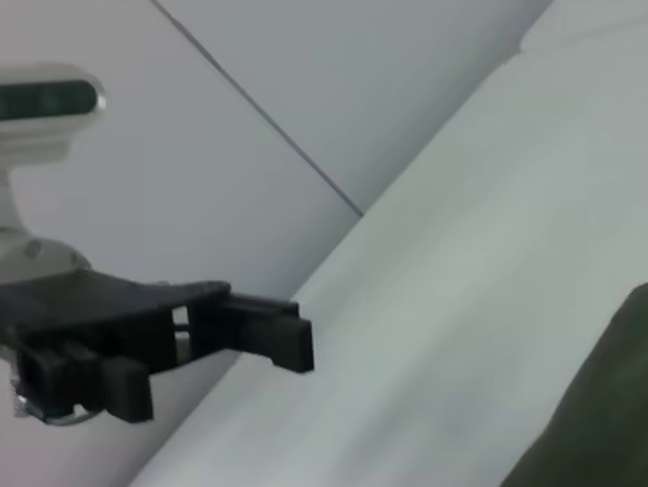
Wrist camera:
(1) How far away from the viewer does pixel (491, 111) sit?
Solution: Looks like 87.3 cm.
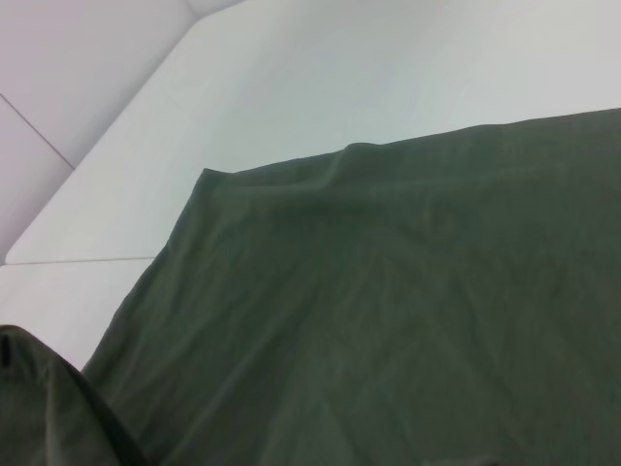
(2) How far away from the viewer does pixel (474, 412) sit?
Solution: Looks like 31.5 cm.
